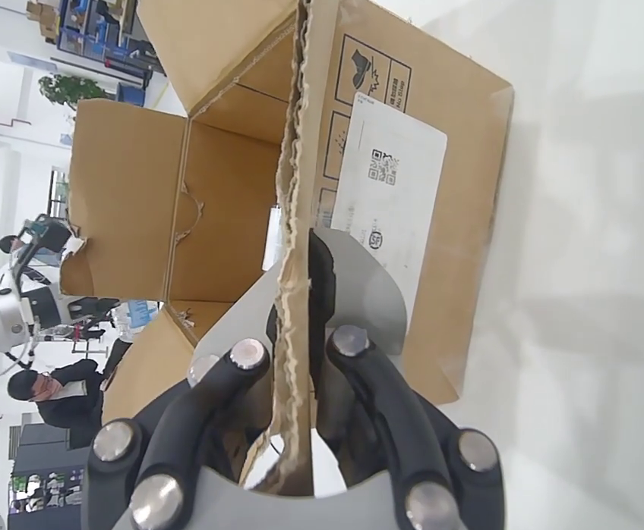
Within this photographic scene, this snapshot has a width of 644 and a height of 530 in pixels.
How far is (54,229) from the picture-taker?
1.455ft

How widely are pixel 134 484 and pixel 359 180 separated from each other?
0.143 metres

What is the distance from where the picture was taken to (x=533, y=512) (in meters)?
0.221

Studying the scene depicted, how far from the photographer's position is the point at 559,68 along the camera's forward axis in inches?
8.80

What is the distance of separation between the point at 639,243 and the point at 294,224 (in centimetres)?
19.7

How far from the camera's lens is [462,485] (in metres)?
0.065

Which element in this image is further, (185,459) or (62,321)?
(62,321)

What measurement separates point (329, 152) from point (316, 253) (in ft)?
0.217

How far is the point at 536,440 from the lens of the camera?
0.224 metres

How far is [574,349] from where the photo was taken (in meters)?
0.211

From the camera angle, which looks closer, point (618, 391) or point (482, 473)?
point (482, 473)

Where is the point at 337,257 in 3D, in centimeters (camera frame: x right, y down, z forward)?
(0.4, -0.2, 10.8)

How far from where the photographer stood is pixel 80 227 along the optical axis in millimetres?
381

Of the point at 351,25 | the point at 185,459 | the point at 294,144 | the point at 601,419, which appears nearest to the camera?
the point at 185,459

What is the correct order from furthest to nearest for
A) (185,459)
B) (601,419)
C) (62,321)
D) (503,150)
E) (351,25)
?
1. (62,321)
2. (503,150)
3. (601,419)
4. (351,25)
5. (185,459)

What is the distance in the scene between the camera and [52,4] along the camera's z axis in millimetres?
4081

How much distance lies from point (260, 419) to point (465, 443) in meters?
0.046

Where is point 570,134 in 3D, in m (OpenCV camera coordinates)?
(0.150, -0.079, 0.217)

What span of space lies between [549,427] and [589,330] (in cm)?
6.4

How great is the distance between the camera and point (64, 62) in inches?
175.67

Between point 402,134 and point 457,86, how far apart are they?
0.053m

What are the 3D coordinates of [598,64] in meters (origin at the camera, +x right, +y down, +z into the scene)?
(0.161, -0.117, 0.205)
